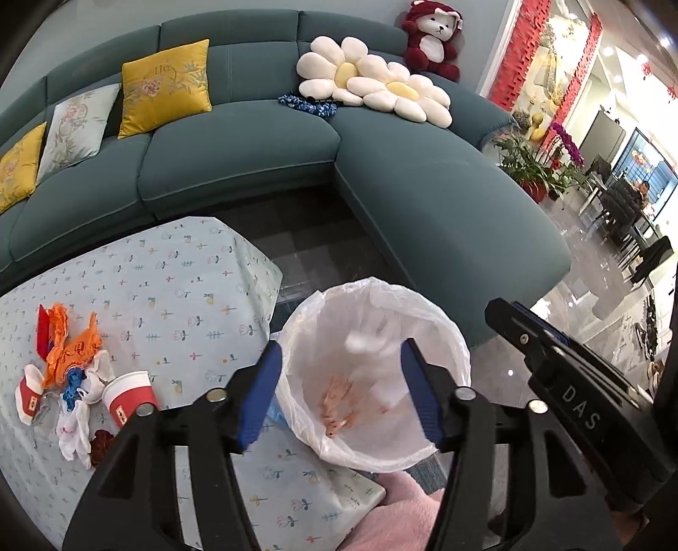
Are the camera and the surface at [176, 190] separated by more than 90 cm? Nope
how far the surface at [274, 293] from the white bag at [424, 305]
[centimeters] 33.4 cm
Under 25 cm from the camera, the white bag at [424, 305]? Nope
Which sits in front relative to the camera, the floral cloth at [170, 288] or the teal L-shaped sofa at [424, 178]? The floral cloth
Distance from the surface at [176, 190] to the teal L-shaped sofa at [424, 178]? [centimeters] 74.1 cm
